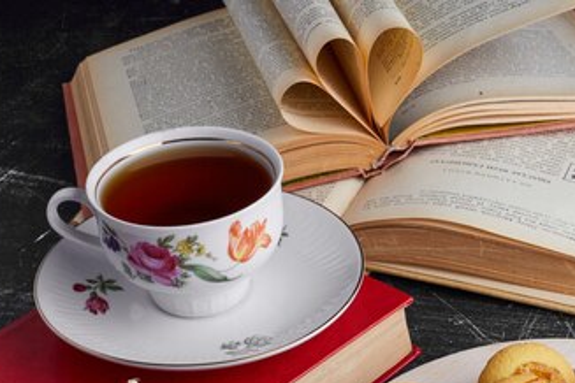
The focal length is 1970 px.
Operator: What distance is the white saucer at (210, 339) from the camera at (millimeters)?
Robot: 915 mm
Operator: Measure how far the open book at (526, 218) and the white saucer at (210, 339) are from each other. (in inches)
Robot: 7.7 in
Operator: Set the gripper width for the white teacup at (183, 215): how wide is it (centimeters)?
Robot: 11.1 cm
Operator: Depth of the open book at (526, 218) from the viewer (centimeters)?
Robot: 101.7 cm
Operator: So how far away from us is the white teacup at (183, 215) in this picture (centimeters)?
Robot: 93.1 cm
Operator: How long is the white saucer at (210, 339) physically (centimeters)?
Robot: 15.0 cm
